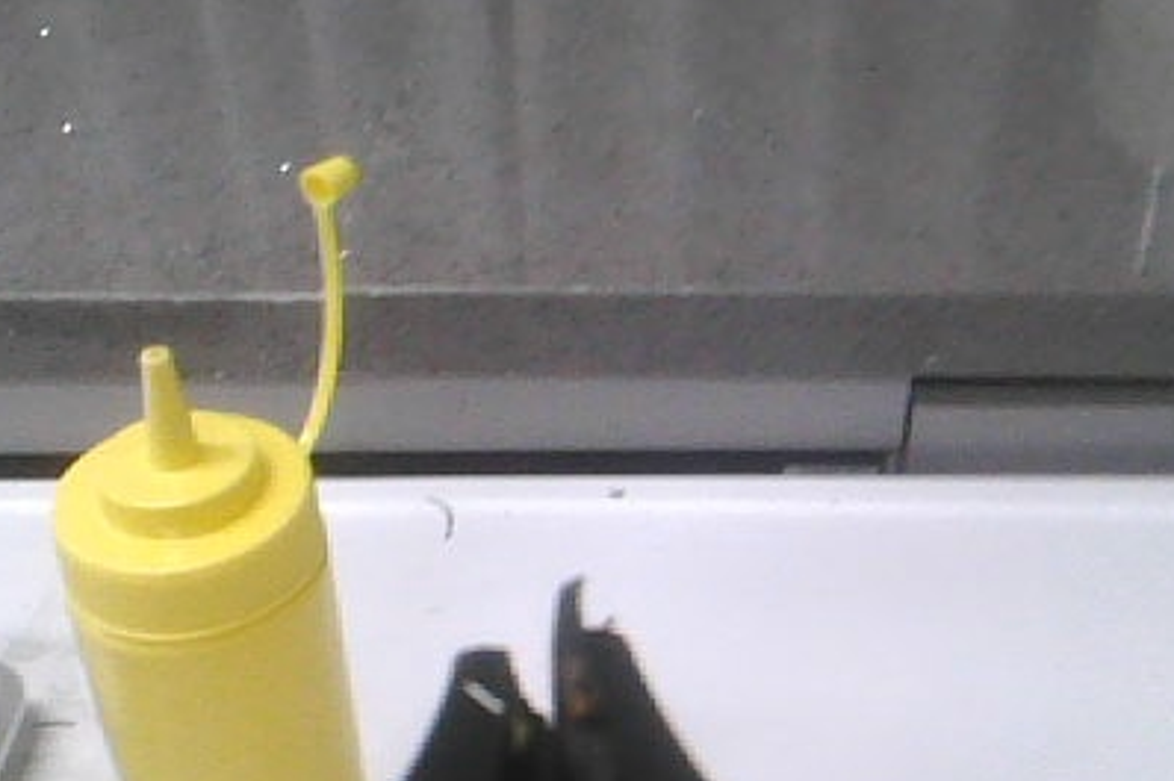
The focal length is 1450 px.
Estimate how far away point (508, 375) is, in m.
0.57
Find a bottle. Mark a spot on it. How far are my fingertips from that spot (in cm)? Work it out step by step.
Where the fingertips would meet: pixel (556, 757), depth ≈ 11.7 cm
Bottle: pixel (190, 531), depth ≈ 32.3 cm
Forward = object depth − fingertip depth = 32.3 − 11.7 = 20.6 cm
Right of the fingertips ≈ -7.6 cm
Down from the fingertips ≈ 0.7 cm
Straight-line distance = √(forward² + right² + down²) = √(20.6² + (-7.6)² + 0.7²) = 22.0 cm
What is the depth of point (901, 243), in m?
0.57
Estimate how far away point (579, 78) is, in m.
0.71
